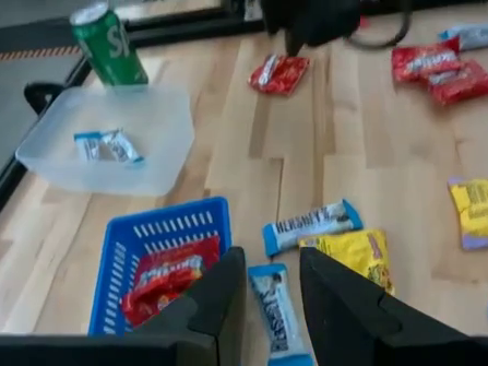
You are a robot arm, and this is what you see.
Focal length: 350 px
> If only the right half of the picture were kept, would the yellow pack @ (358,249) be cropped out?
no
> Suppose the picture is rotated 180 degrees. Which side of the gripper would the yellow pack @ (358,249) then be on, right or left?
left
